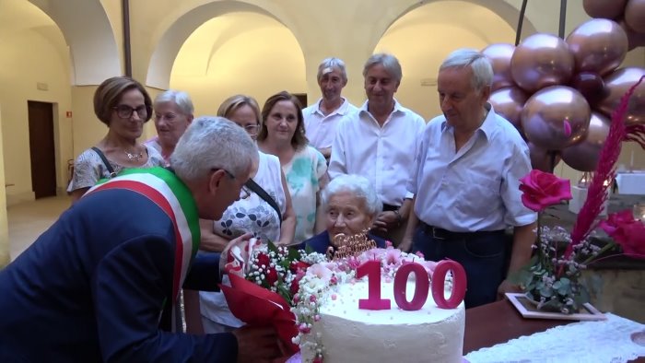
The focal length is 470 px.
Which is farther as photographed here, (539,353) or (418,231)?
(418,231)

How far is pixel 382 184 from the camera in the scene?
266 cm

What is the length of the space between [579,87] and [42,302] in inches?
111

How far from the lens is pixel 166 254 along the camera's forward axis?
113 cm

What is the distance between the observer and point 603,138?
104 inches

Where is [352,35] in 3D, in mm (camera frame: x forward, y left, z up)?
(7027, -444, 2165)

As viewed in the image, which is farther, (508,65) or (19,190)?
(19,190)

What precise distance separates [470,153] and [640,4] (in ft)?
5.63

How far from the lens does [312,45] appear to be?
7.18 meters

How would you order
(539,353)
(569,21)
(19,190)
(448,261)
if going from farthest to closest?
1. (19,190)
2. (569,21)
3. (539,353)
4. (448,261)

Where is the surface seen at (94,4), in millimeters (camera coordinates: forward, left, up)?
(6520, 3137, 2440)

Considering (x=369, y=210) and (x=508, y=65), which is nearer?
(x=369, y=210)

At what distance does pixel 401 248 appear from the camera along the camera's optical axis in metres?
2.37

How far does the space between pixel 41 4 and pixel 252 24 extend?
17.2 feet

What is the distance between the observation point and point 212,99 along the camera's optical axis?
12.0m

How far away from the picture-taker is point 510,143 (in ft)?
6.65

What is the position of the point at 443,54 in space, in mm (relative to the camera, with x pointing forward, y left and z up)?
(10898, -2786, 2913)

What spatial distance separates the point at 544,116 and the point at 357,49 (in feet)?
16.0

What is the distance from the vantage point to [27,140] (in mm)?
10898

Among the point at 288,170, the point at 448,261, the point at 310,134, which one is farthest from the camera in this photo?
the point at 310,134

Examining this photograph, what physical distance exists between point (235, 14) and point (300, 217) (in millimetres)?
8726

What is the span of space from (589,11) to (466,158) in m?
1.89

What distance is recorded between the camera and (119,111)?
243 cm
